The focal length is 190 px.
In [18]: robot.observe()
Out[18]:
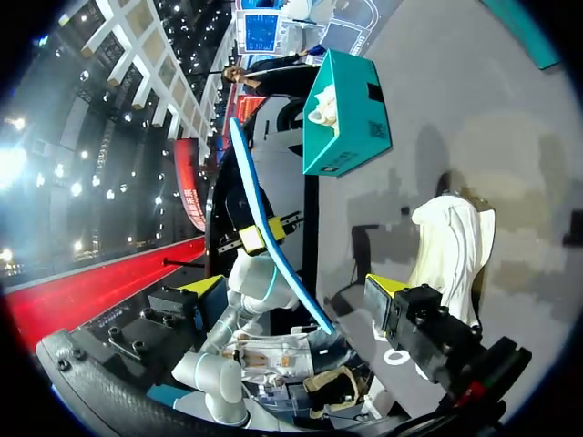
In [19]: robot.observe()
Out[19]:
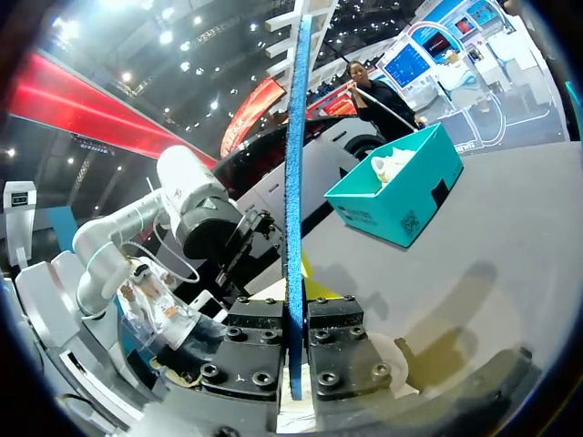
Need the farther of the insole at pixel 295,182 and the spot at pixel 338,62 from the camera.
the spot at pixel 338,62
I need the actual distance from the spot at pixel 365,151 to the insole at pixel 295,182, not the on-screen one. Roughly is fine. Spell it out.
two hundred ninety-two centimetres
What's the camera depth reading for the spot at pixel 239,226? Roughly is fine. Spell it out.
twenty-five centimetres
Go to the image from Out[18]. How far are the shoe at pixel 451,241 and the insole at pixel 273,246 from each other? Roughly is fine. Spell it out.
nineteen centimetres
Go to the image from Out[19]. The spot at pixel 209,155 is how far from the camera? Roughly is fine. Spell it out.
six hundred seventeen centimetres
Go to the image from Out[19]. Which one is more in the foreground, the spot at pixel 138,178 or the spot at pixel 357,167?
the spot at pixel 357,167
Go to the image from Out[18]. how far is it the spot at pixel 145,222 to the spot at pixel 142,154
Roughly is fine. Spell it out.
two hundred twenty-two centimetres
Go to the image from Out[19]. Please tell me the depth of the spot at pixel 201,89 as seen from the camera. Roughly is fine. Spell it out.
four hundred seventy-four centimetres
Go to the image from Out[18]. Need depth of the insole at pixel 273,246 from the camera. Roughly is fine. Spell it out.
nineteen centimetres
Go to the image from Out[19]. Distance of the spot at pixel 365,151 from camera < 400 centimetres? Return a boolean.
true
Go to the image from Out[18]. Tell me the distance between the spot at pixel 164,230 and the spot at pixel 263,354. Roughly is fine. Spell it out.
six hundred forty-eight centimetres
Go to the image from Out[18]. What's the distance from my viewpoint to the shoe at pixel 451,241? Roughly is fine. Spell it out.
sixteen centimetres
